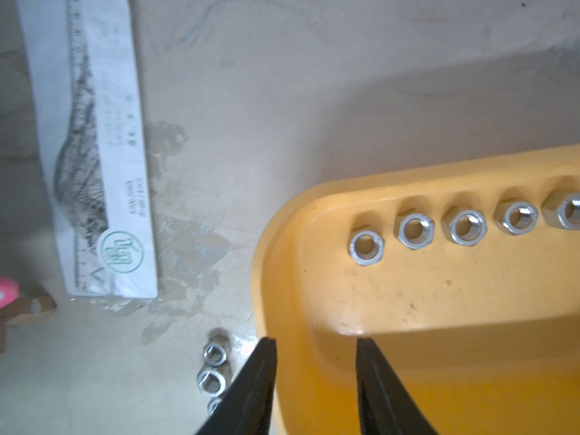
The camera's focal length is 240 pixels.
What is the forward (approach-axis) distance from the jaw tips to the silver nut @ (570, 209)?
About 8.9 cm
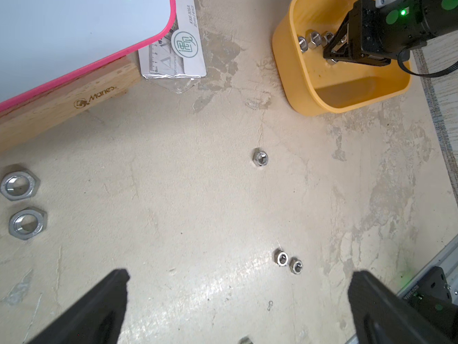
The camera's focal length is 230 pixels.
What is the forward (approach-axis) distance from the jaw tips to the end nut @ (26, 221)?
About 9.6 cm
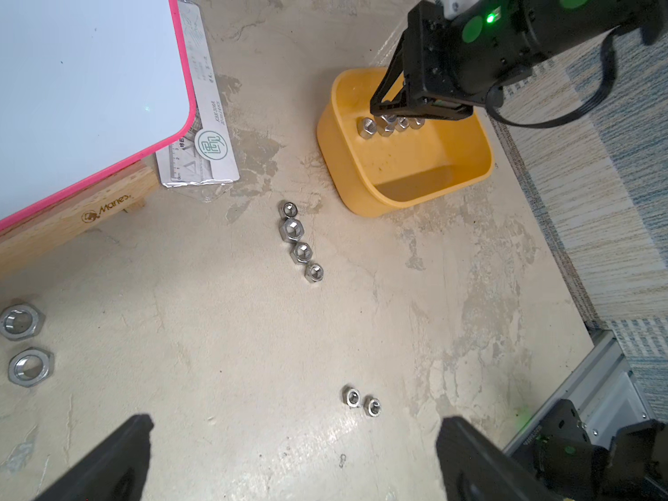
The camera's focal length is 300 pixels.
What is the forward (approach-axis) distance from the jaw tips to the shallow yellow-orange plastic tray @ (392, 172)?
About 35.9 cm
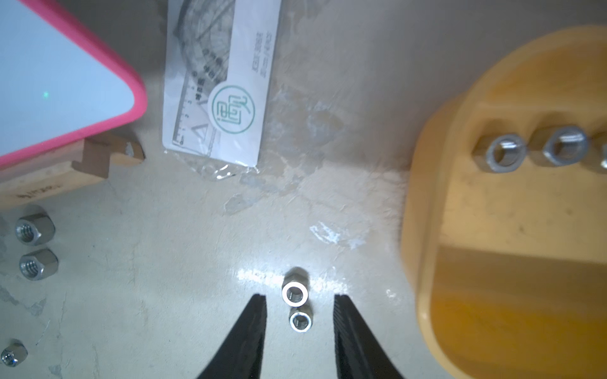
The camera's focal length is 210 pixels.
What is the forward (approach-axis) distance from the jaw tips to the silver nut @ (551, 149)?
About 7.2 cm
